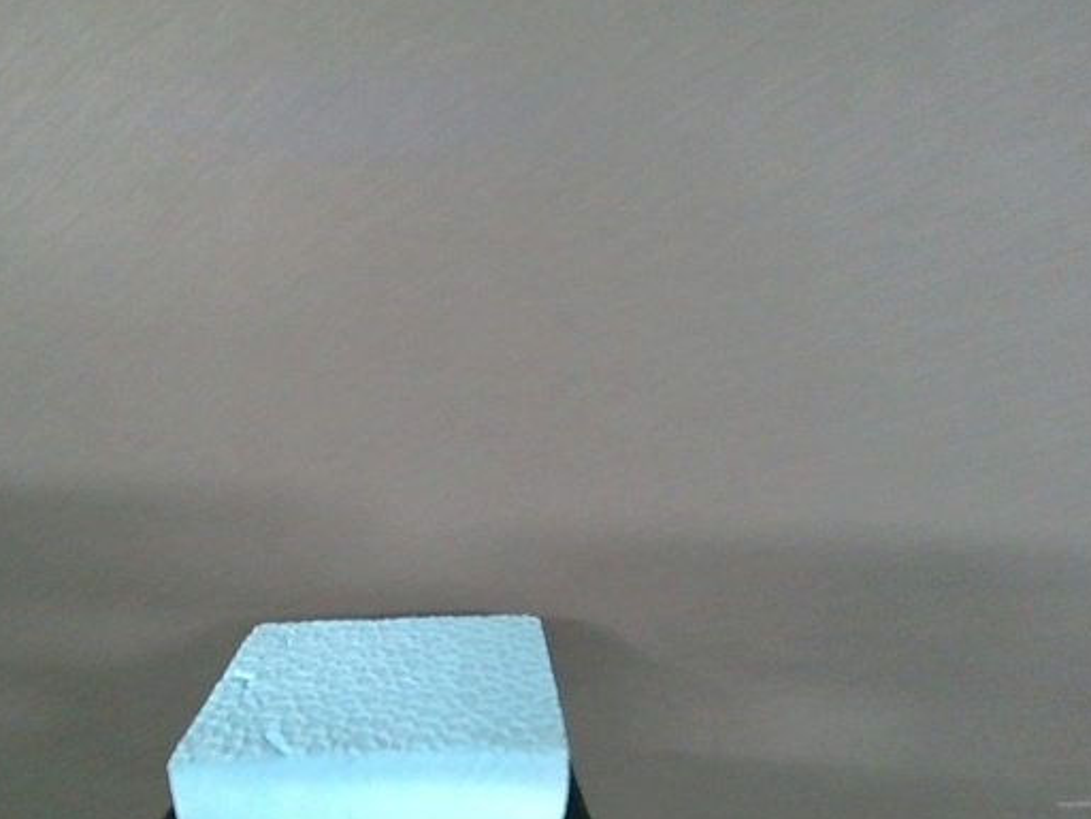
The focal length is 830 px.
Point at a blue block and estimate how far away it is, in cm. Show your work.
Pixel: (369, 775)
Endpoints: (177, 815), (561, 815)
Span in the image = 561 - 177 = 384 px
True span ≈ 5.8 cm
Depth = focal length · true span / span in the image = 830 · 5.8 / 384 = 12.5 cm
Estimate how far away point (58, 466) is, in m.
0.182
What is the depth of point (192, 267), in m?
0.173
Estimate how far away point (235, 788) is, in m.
0.121
